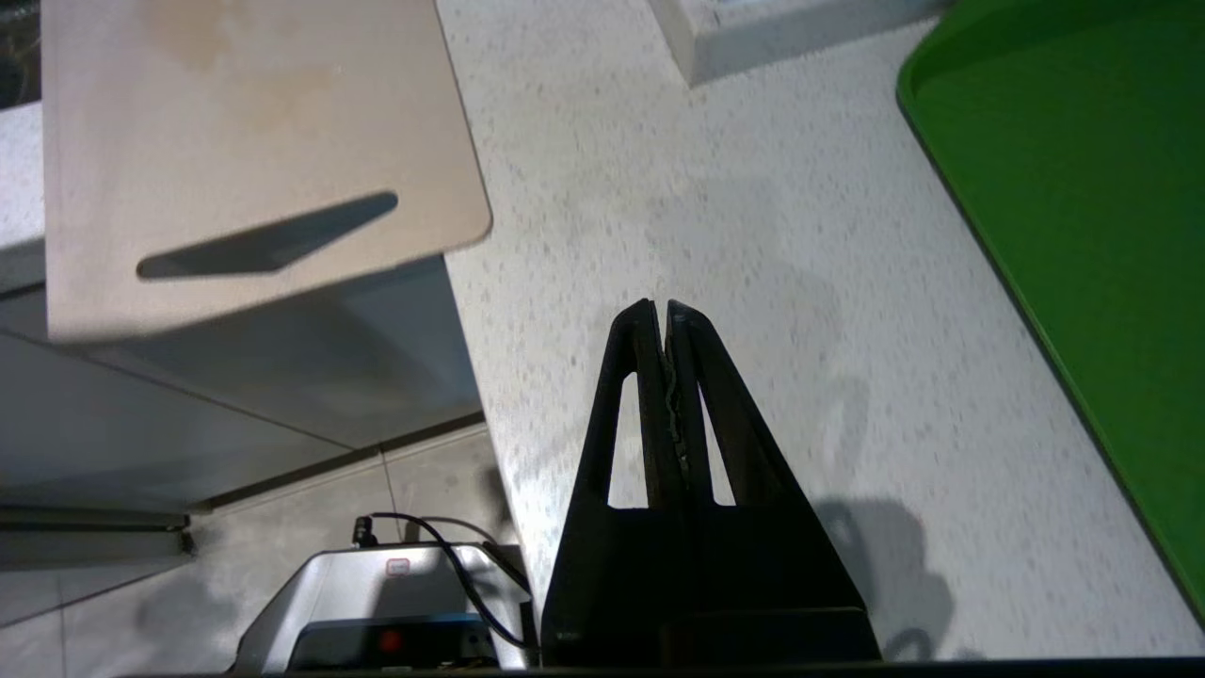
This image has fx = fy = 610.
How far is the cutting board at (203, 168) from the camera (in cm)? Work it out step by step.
Real size ≈ 26.6 cm
Edges: (45, 171), (477, 163)
Size in the image = √((477 − 45)² + (171 − 163)²) = 432 px
Distance = focal length × real size / size in the image = 610 × 26.6 / 432 = 37.6 cm
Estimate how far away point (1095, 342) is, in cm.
31.1
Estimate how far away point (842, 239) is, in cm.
34.5
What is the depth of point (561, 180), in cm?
36.4
